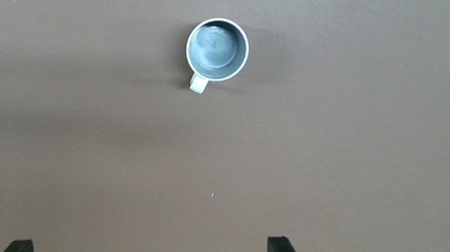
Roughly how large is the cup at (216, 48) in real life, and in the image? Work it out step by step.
Actual size ≈ 9.7 cm
Endpoints: (213, 18), (221, 80)
Size in the image = √((221 − 213)² + (80 − 18)²) = 63 px
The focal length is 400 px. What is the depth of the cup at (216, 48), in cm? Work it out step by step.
Depth = focal length × actual size / size in the image = 400 × 9.7 / 63 = 61.6 cm
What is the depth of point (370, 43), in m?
0.599
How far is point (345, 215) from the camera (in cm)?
65.6
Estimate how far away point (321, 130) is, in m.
0.630
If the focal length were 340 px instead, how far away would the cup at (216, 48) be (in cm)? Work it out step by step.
Depth = focal length × actual size / size in the image = 340 × 9.7 / 63 = 52.3 cm
